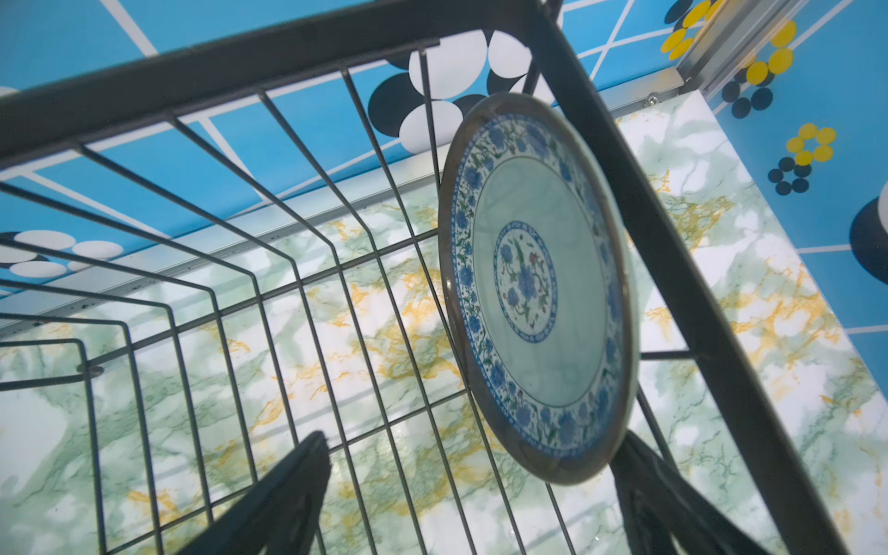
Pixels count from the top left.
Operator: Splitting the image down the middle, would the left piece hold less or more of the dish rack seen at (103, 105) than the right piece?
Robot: more
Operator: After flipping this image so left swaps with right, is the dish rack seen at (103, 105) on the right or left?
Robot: right
